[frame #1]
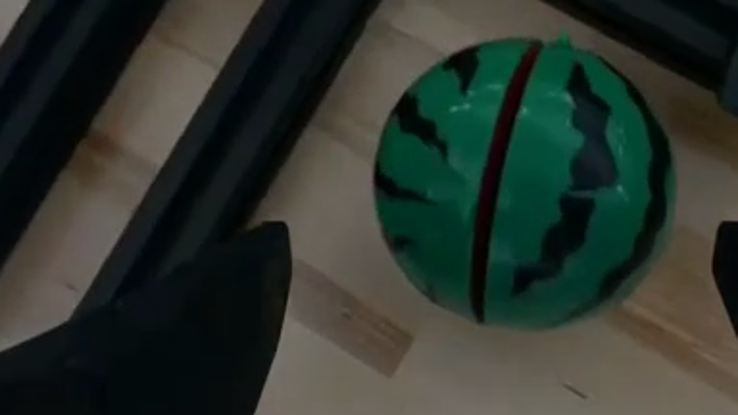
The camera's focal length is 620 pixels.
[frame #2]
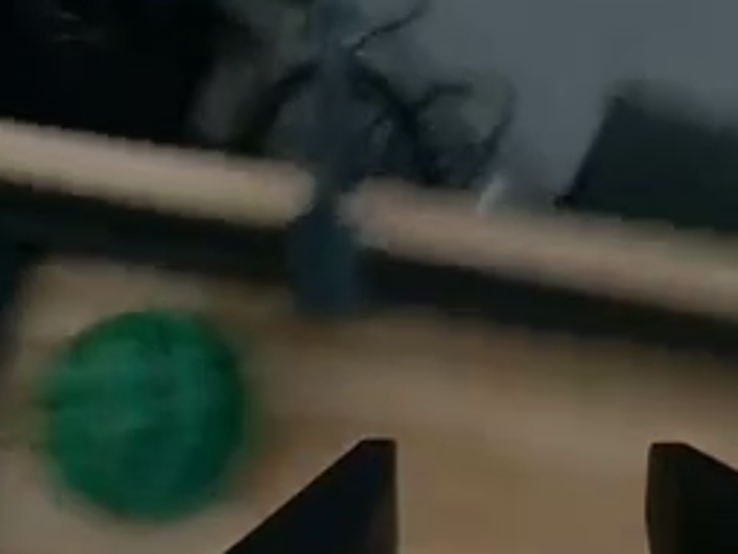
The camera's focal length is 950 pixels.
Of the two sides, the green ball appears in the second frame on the left.
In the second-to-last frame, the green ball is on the right.
